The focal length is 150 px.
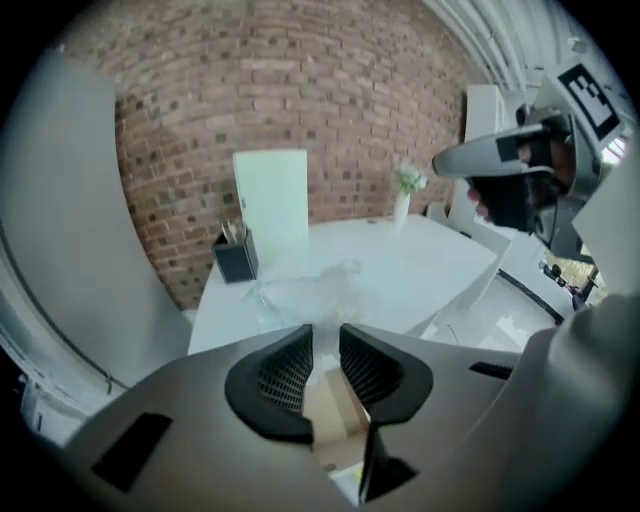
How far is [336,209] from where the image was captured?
2.470 feet

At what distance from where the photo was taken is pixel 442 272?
1.341 feet

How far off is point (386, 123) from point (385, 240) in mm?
628

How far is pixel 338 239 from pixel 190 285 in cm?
77.2

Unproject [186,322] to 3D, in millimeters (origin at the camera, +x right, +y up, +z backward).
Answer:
(-817, -417, -687)

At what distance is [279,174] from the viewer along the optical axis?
463mm

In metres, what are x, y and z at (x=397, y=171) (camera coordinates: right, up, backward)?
(0.364, 0.395, -0.625)

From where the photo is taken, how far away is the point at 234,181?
515 mm

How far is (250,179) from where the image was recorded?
434 millimetres

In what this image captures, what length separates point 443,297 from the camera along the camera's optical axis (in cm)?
32.3

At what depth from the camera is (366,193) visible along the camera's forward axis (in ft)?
2.53

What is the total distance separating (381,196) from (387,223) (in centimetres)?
17.8

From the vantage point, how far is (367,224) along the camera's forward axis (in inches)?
29.39

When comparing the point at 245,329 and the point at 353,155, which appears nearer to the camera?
the point at 245,329

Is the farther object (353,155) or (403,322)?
(353,155)

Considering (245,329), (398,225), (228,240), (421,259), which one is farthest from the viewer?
(398,225)

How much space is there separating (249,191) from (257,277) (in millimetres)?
286

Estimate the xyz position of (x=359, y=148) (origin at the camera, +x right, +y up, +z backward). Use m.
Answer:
(0.185, 0.512, -0.633)

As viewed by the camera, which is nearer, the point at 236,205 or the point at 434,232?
the point at 236,205

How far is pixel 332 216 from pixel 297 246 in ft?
1.03

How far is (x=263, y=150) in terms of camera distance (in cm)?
50.1

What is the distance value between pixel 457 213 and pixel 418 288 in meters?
1.37

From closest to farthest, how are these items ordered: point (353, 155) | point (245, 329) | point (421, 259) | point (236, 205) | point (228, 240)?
point (245, 329), point (228, 240), point (421, 259), point (236, 205), point (353, 155)
